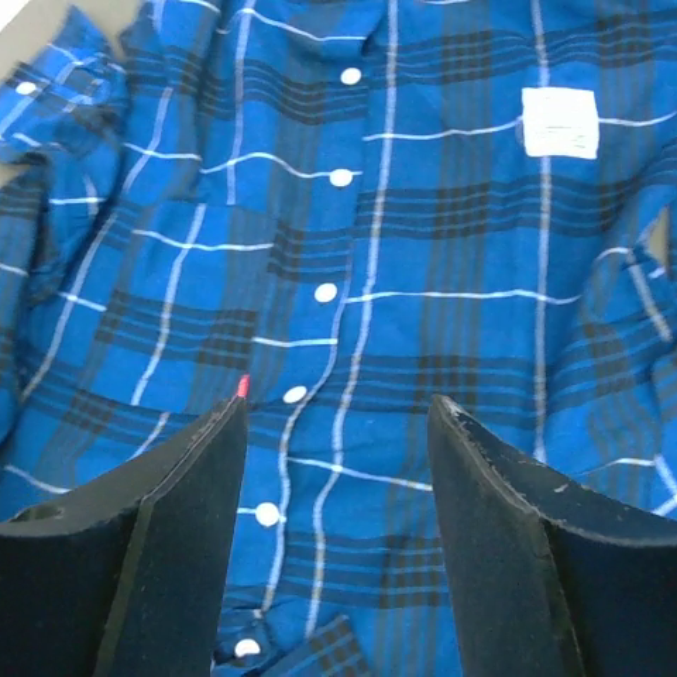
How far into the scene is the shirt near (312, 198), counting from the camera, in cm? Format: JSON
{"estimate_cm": 38.3}
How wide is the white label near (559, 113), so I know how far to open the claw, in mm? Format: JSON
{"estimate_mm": 47}
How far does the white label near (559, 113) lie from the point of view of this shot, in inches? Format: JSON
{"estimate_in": 13.8}
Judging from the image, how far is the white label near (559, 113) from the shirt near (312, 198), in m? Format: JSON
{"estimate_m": 0.169}
